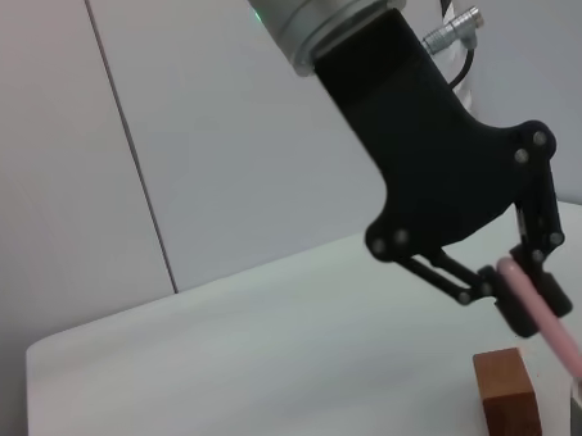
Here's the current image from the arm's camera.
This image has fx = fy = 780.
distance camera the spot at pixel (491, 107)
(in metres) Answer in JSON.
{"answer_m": 0.954}

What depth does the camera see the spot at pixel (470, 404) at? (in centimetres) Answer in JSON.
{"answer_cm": 49.4}

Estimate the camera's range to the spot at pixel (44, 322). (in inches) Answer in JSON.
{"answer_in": 34.0}

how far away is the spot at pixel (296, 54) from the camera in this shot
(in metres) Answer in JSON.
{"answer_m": 0.344}

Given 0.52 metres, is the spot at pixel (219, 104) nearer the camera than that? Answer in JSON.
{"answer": false}

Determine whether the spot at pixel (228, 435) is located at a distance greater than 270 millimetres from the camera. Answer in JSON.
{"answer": true}

